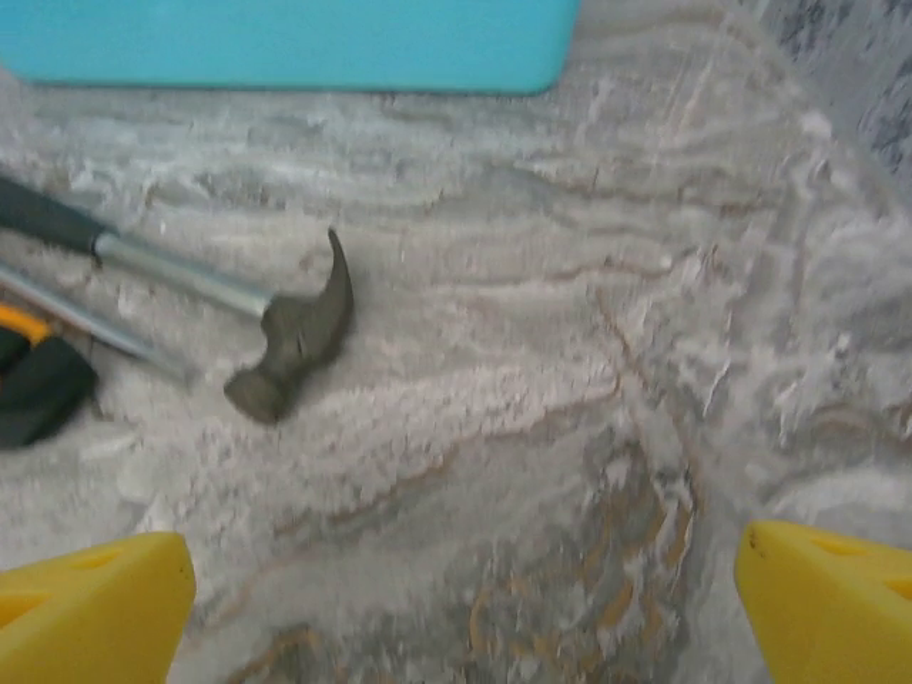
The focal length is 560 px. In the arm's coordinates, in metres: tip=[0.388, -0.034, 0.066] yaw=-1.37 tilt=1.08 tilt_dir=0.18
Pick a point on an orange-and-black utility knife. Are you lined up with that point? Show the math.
Orange-and-black utility knife: at (46, 376)
Spot straight below the gripper: (456, 613)
Gap right in the picture ≈ -0.112 m
Gap up in the picture ≈ 0.056 m
Picture right, in the arm's axes = (cos(yaw), sin(yaw)) = (cos(-1.37), sin(-1.37)) = (0.199, -0.980)
Picture up, in the arm's axes = (-sin(yaw), cos(yaw)) = (0.980, 0.199)
Move = gap right · picture right + gap up · picture up = -0.112 · (0.199, -0.980) + 0.056 · (0.980, 0.199) = (0.033, 0.121) m
Target = tip + move = (0.388, -0.034) + (0.033, 0.121) = (0.421, 0.087) m
Distance to move = √(0.033² + 0.121²) = 0.125 m
Lined up (within 0.02 m)? 0.125 ≥ 0.02, so no
